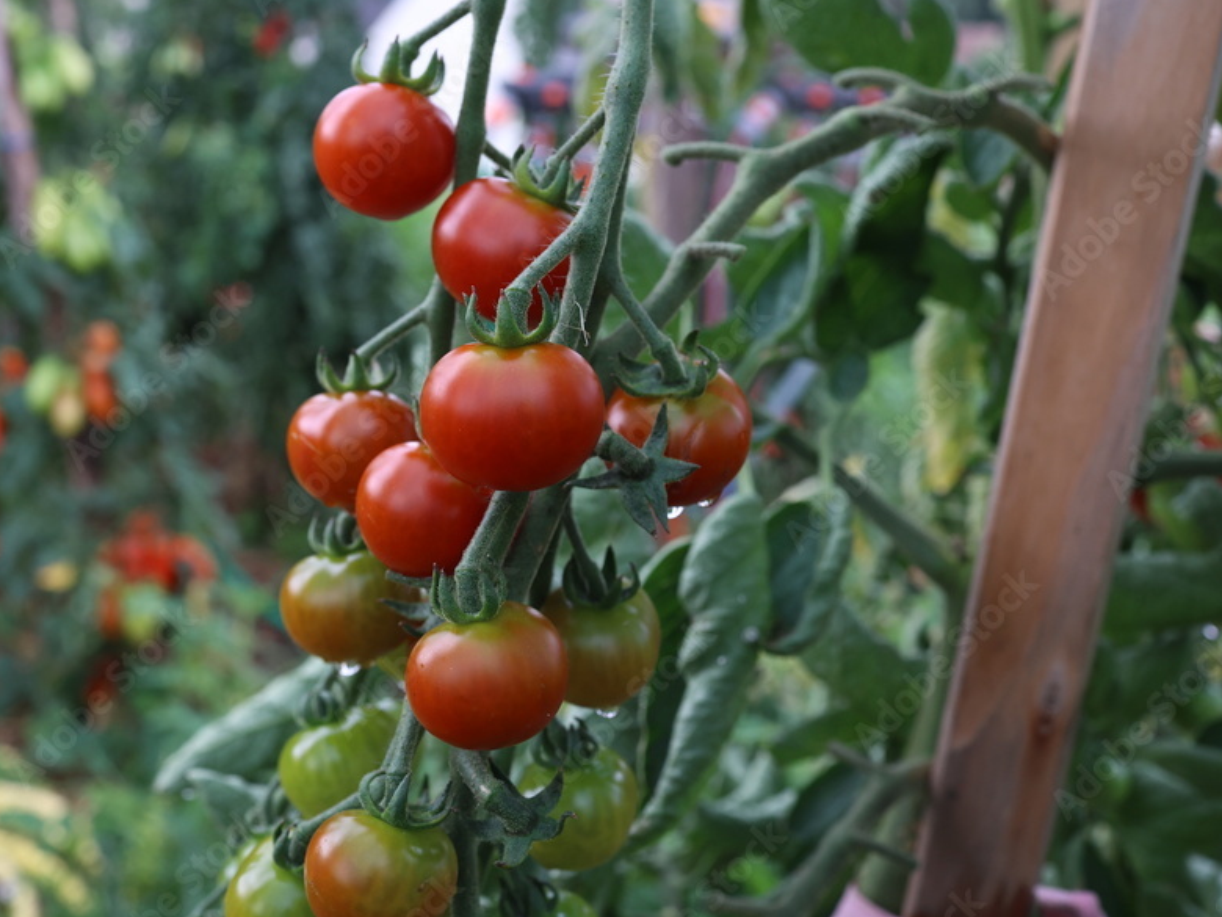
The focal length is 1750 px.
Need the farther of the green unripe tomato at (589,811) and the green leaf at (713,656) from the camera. the green leaf
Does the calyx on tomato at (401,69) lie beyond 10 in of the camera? yes
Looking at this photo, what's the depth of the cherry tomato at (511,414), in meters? 0.276 m
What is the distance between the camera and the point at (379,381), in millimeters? 337 mm
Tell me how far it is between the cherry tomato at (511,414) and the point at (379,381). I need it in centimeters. 6.7 cm
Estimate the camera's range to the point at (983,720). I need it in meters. 0.438 m
